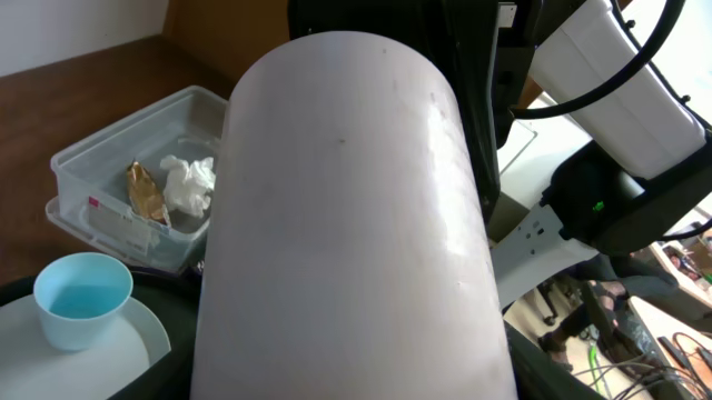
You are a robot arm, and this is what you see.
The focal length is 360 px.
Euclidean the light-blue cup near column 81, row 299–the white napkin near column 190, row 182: 21.5 cm
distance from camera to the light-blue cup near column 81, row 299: 37.7 cm
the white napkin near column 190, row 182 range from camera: 54.2 cm
